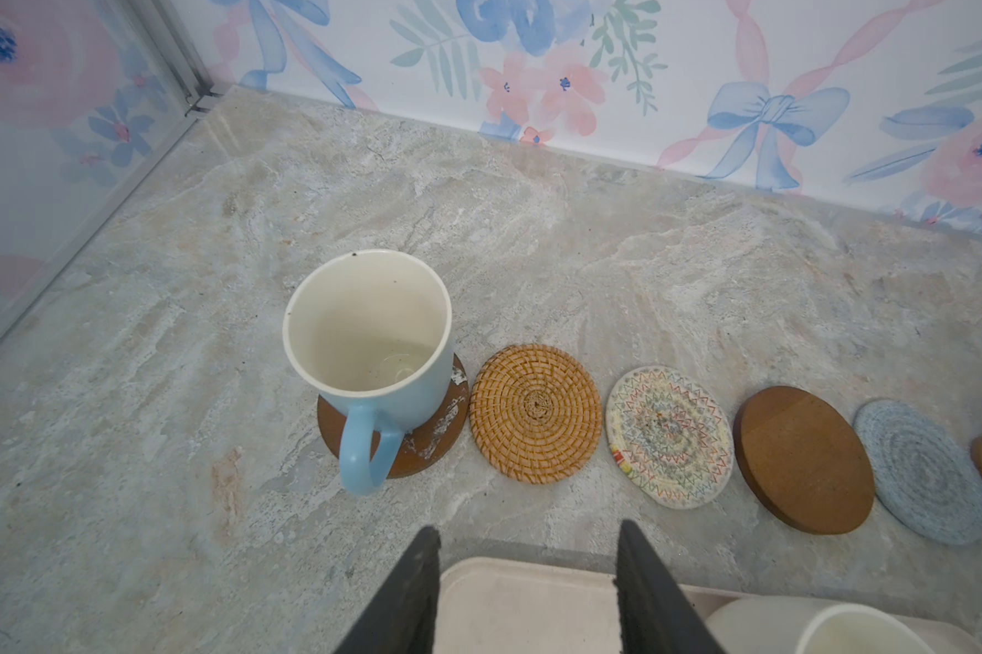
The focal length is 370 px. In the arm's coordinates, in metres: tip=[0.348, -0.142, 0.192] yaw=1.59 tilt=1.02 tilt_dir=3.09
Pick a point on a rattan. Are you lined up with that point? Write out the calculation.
Rattan: pixel (536, 397)
Where the gripper would land if it went straight down: (485, 564)
Gap right in the picture ~ 0.036 m
Gap up in the picture ~ 0.108 m
Picture right, in the arm's axes = (cos(yaw), sin(yaw)) = (cos(1.59), sin(1.59)) = (-0.019, 1.000)
Picture up, in the arm's axes = (-sin(yaw), cos(yaw)) = (-1.000, -0.019)
Move = gap right * picture right + gap up * picture up = 0.036 * (-0.019, 1.000) + 0.108 * (-1.000, -0.019) = (-0.109, 0.034) m
Target = tip + move = (0.348, -0.142) + (-0.109, 0.034) = (0.239, -0.108) m
Length of the move = sqrt((-0.109)**2 + 0.034**2) = 0.114 m
Lined up (within 0.02 m)? 0.114 >= 0.02, so no
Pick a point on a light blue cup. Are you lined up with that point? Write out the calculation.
Light blue cup: pixel (370, 310)
Where the gripper would land if it went straight down: (485, 564)
Gap right in the picture ~ -0.082 m
Gap up in the picture ~ 0.132 m
Picture right, in the arm's axes = (cos(yaw), sin(yaw)) = (cos(1.59), sin(1.59)) = (-0.019, 1.000)
Picture up, in the arm's axes = (-sin(yaw), cos(yaw)) = (-1.000, -0.019)
Move = gap right * picture right + gap up * picture up = -0.082 * (-0.019, 1.000) + 0.132 * (-1.000, -0.019) = (-0.130, -0.085) m
Target = tip + move = (0.348, -0.142) + (-0.130, -0.085) = (0.218, -0.227) m
Length of the move = sqrt((-0.130)**2 + (-0.085)**2) = 0.155 m
Lined up (within 0.02 m)? 0.155 >= 0.02, so no
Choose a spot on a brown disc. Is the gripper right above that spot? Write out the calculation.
Brown disc: pixel (801, 452)
Where the gripper would land if it went straight down: (485, 564)
Gap right in the picture ~ 0.249 m
Gap up in the picture ~ 0.070 m
Picture right, in the arm's axes = (cos(yaw), sin(yaw)) = (cos(1.59), sin(1.59)) = (-0.019, 1.000)
Picture up, in the arm's axes = (-sin(yaw), cos(yaw)) = (-1.000, -0.019)
Move = gap right * picture right + gap up * picture up = 0.249 * (-0.019, 1.000) + 0.070 * (-1.000, -0.019) = (-0.075, 0.248) m
Target = tip + move = (0.348, -0.142) + (-0.075, 0.248) = (0.273, 0.106) m
Length of the move = sqrt((-0.075)**2 + 0.248**2) = 0.259 m
Lined up (within 0.02 m)? 0.259 >= 0.02, so no
